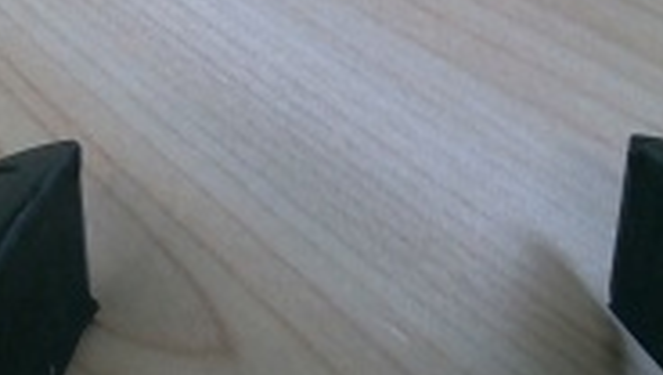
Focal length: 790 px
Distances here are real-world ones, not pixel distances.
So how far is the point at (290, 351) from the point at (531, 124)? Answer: I get 5.0 cm.
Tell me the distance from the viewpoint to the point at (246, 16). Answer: I'd say 12.3 cm.
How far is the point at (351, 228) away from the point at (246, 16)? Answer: Close to 3.9 cm.
